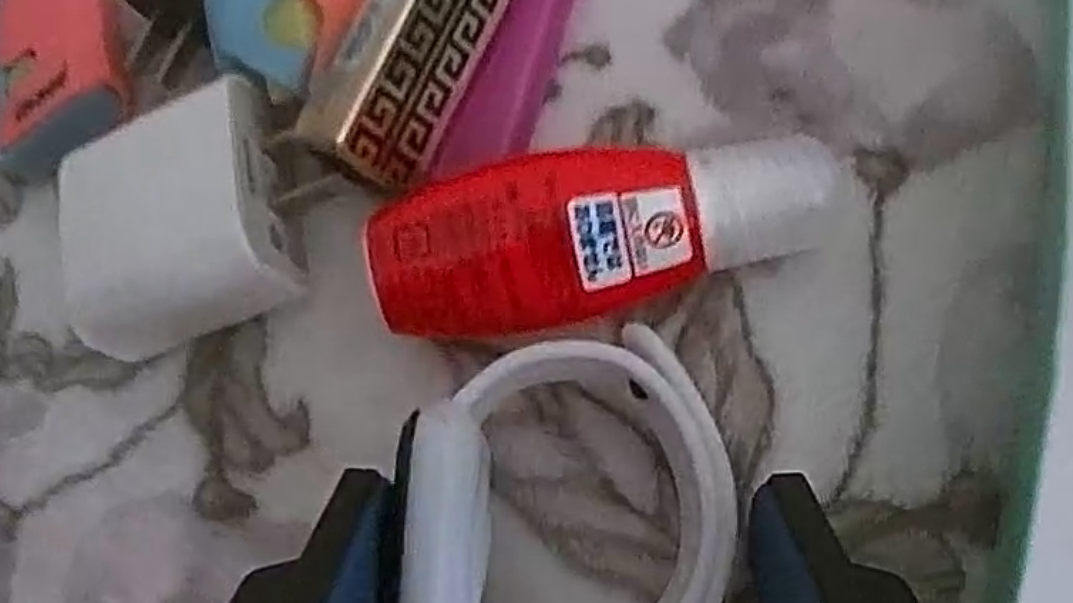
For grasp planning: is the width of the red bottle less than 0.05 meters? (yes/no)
yes
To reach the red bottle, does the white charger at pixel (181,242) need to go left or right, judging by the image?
right
